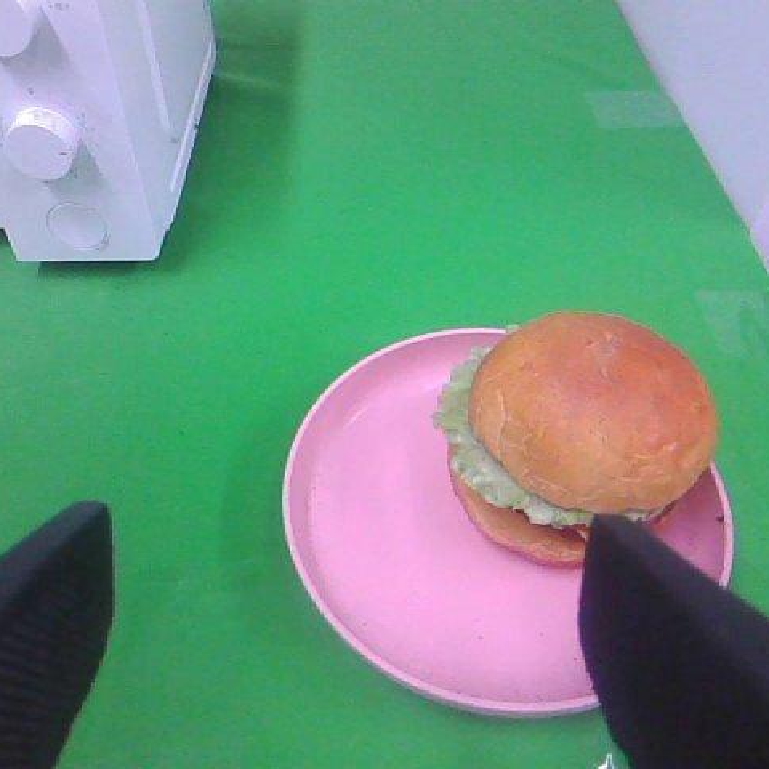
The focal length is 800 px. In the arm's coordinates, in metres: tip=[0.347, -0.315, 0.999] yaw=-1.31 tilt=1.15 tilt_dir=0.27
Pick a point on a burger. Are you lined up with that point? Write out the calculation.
Burger: pixel (583, 430)
Where the gripper would land if it went straight down: below the image
Error right in the image: about 0.097 m
Error up in the image: about 0.150 m
Image right, in the arm's axes = (cos(yaw), sin(yaw)) = (cos(-1.31), sin(-1.31)) = (0.258, -0.966)
Image up, in the arm's axes = (-sin(yaw), cos(yaw)) = (0.966, 0.258)
Move = error right * image right + error up * image up = 0.097 * (0.258, -0.966) + 0.150 * (0.966, 0.258) = (0.170, -0.055) m
Goal = tip + move = (0.347, -0.315) + (0.170, -0.055) = (0.517, -0.370) m
Length of the move = sqrt(0.170^2 + (-0.055)^2) = 0.179 m
Lined up (within 0.02 m)? 0.179 >= 0.02, so no
